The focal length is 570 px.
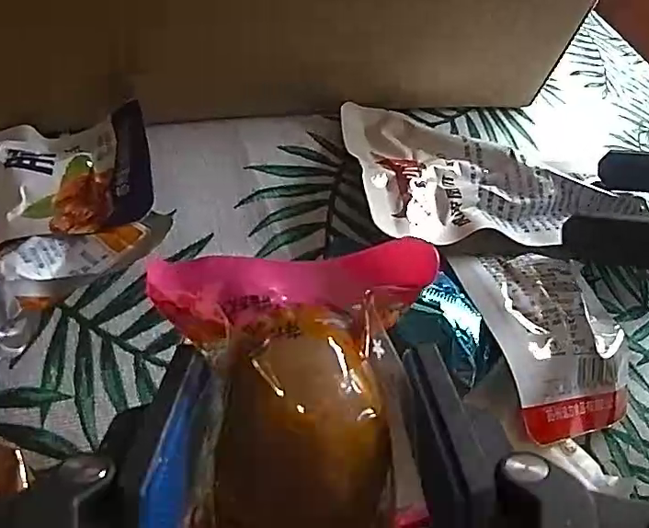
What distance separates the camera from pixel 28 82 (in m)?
0.156

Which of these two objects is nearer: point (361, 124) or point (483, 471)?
point (483, 471)

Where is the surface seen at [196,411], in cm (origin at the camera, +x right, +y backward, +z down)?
(-2.3, -9.9, 2.7)

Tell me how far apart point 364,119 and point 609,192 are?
117 mm

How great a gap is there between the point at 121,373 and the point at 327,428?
6.9 centimetres

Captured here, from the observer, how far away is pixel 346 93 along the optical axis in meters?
0.218

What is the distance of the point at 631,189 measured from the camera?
225 mm

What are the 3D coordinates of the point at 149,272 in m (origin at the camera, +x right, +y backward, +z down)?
(-0.038, -0.119, 0.002)

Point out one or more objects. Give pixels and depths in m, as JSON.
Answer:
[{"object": "egg packet", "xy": [298, 431], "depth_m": 0.099}]

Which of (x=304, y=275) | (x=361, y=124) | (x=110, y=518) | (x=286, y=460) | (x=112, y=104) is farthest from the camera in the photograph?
(x=361, y=124)

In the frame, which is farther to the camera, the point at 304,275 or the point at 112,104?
the point at 112,104

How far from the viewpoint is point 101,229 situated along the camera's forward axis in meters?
0.144

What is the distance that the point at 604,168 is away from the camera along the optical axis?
0.227 metres

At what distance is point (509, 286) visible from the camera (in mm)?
173

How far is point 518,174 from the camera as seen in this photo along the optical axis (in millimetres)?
211

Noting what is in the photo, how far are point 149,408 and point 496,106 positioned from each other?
0.751ft

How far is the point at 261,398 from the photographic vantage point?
101 mm

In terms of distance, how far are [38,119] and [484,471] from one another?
0.172 meters
